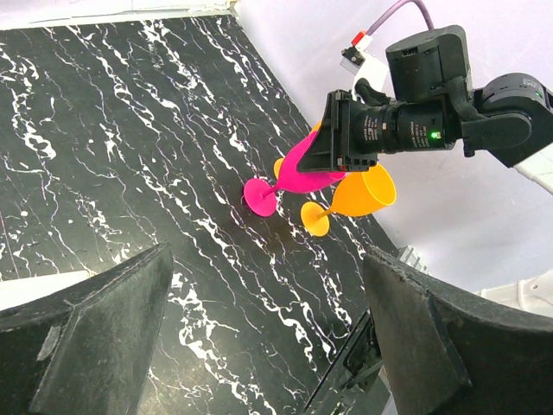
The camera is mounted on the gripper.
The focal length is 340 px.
Work out how far the surface at x=404, y=339 is from the camera's viewpoint. Round it. Use a full sentence.
From the viewpoint of this photo, the surface at x=404, y=339 is 10 cm away.
What is the distance between the camera and the surface at x=167, y=274? Round it. Use a full sentence.
Relative to the camera, the surface at x=167, y=274 sits at a depth of 14 cm.
Can you tell how far the surface at x=28, y=360 is from the camera? Round it. Use a full sentence.
The camera is separated from the surface at x=28, y=360 by 6 cm.
